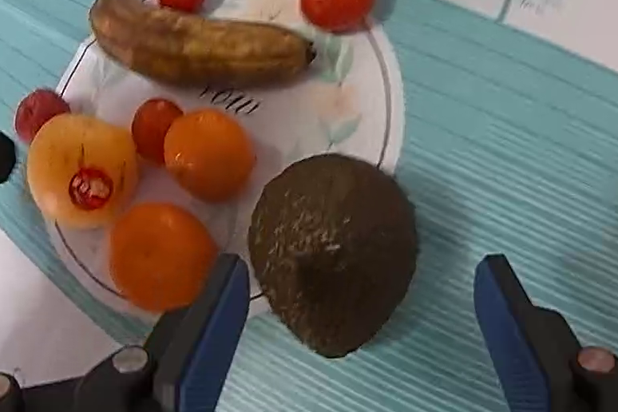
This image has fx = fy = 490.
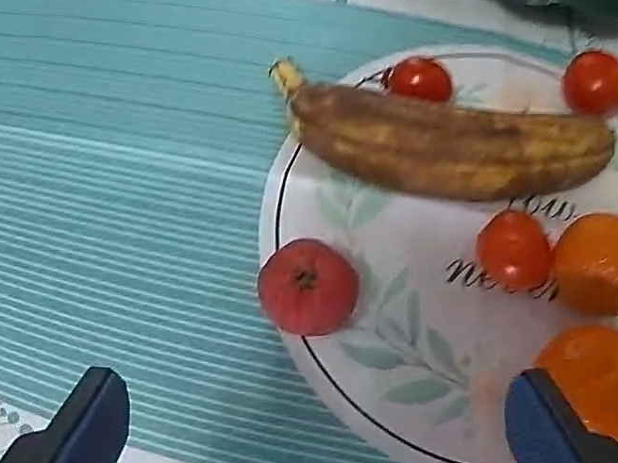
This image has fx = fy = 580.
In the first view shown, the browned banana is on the left.
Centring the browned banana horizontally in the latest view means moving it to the left.
